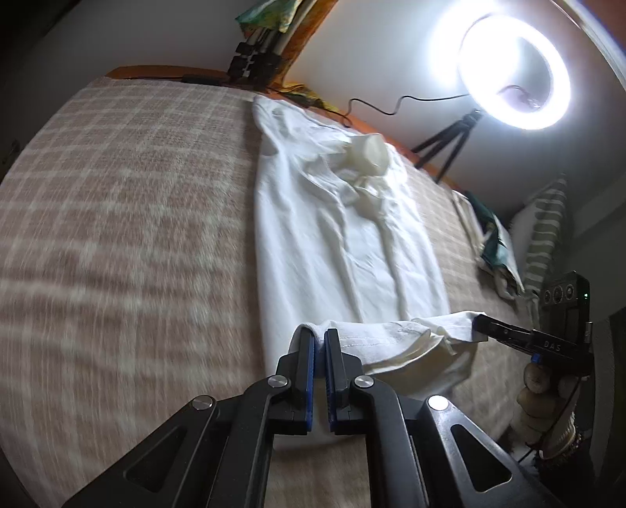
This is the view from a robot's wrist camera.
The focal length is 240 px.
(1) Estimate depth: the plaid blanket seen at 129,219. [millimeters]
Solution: 141 millimeters
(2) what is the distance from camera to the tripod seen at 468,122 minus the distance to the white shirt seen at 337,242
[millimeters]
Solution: 129 millimeters
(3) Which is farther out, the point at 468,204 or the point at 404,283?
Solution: The point at 468,204
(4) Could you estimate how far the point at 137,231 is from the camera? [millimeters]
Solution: 142 millimeters
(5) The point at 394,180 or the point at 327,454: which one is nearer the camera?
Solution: The point at 327,454
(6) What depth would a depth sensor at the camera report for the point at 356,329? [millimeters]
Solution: 136 millimeters
